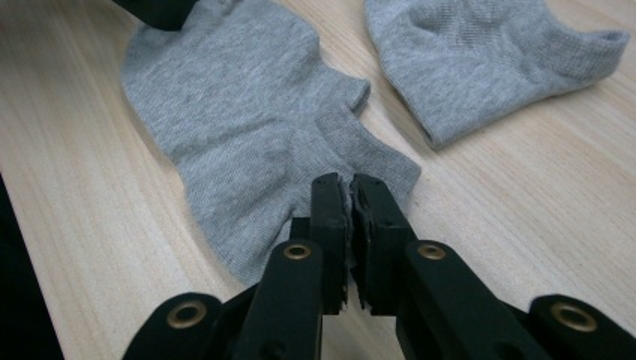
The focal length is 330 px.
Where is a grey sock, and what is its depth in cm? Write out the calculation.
Position in the image: (480, 56)
Edges: (387, 74), (609, 74)
Span in the image = 609 − 387 = 222 px
Physical span ≈ 8.1 cm
Distance from the camera = focal length × physical span ÷ span in the image = 330 × 8.1 ÷ 222 = 12.0 cm
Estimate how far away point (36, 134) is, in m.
0.140
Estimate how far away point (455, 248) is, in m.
0.109
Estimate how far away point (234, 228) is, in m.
0.096
